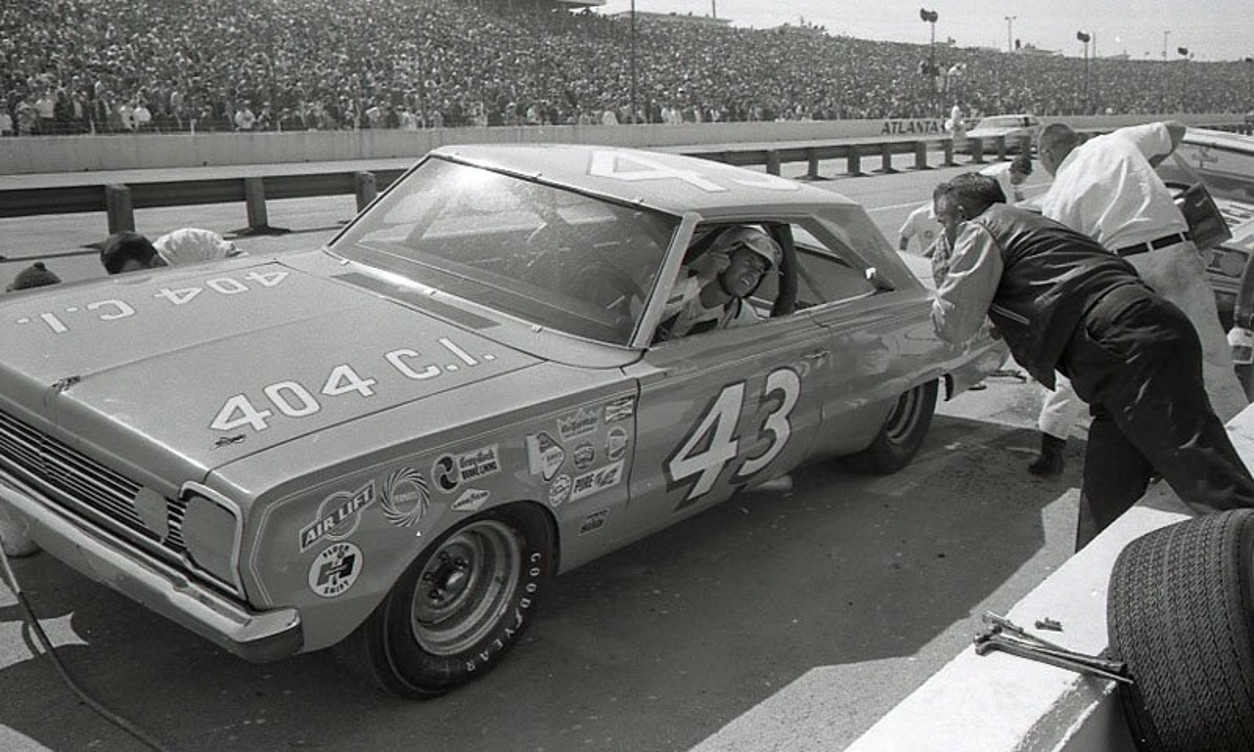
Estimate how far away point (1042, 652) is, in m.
2.338
